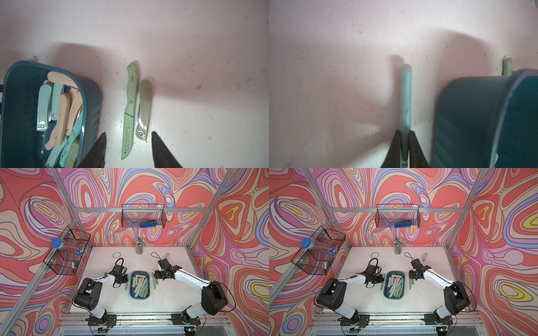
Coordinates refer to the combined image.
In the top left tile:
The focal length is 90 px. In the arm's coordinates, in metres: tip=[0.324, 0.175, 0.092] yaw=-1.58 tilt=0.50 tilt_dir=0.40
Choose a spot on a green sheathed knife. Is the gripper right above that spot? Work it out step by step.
Green sheathed knife: pixel (131, 89)
Going straight down, the gripper lands at: (140, 114)
Gap right in the picture ≈ -0.015 m
Gap up in the picture ≈ 0.040 m
Picture right, in the arm's axes = (cos(yaw), sin(yaw)) = (cos(-1.58), sin(-1.58)) = (-0.009, -1.000)
Picture up, in the arm's axes = (-sin(yaw), cos(yaw)) = (1.000, -0.009)
Move = gap right * picture right + gap up * picture up = -0.015 * (-0.009, -1.000) + 0.040 * (1.000, -0.009) = (0.040, 0.015) m
Target = tip + move = (0.324, 0.175) + (0.040, 0.015) = (0.364, 0.190) m
Length of the move = sqrt(0.040^2 + 0.015^2) = 0.043 m
Lined up (within 0.02 m)? 0.043 >= 0.02, so no
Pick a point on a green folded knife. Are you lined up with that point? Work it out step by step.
Green folded knife: pixel (144, 107)
Going straight down, the gripper lands at: (140, 114)
Gap right in the picture ≈ 0.007 m
Gap up in the picture ≈ 0.012 m
Picture right, in the arm's axes = (cos(yaw), sin(yaw)) = (cos(-1.58), sin(-1.58)) = (-0.009, -1.000)
Picture up, in the arm's axes = (-sin(yaw), cos(yaw)) = (1.000, -0.009)
Move = gap right * picture right + gap up * picture up = 0.007 * (-0.009, -1.000) + 0.012 * (1.000, -0.009) = (0.012, -0.007) m
Target = tip + move = (0.324, 0.175) + (0.012, -0.007) = (0.336, 0.168) m
Length of the move = sqrt(0.012^2 + (-0.007)^2) = 0.014 m
Lined up (within 0.02 m)? 0.014 < 0.02, so yes
